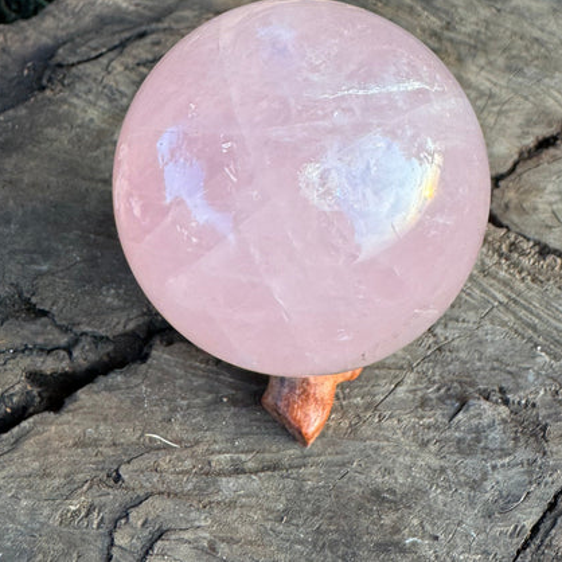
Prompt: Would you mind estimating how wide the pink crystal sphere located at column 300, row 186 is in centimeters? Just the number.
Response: 6

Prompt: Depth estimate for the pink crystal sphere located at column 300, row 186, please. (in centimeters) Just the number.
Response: 21

